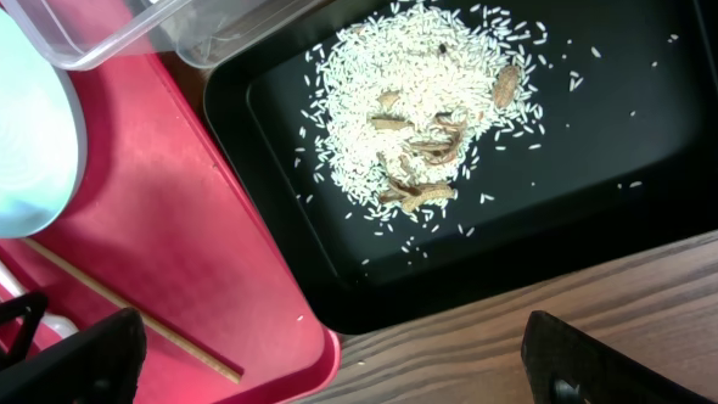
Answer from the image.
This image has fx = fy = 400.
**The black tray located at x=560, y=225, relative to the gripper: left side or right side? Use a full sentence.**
Relative to the gripper, the black tray located at x=560, y=225 is on the right.

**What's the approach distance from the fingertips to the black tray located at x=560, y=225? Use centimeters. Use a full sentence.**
The fingertips would draw level with the black tray located at x=560, y=225 after a forward move of 14.2 centimeters.

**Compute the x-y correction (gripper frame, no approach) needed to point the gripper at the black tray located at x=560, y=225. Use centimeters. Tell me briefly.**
You'd move 14.2 centimeters right and 5.5 centimeters down.

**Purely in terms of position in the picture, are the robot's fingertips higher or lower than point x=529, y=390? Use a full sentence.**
The robot's fingertips are higher in the picture.

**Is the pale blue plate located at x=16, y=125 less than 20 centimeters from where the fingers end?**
no

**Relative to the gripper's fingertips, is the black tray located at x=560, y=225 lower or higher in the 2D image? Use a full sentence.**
The black tray located at x=560, y=225 is higher in the 2D image.

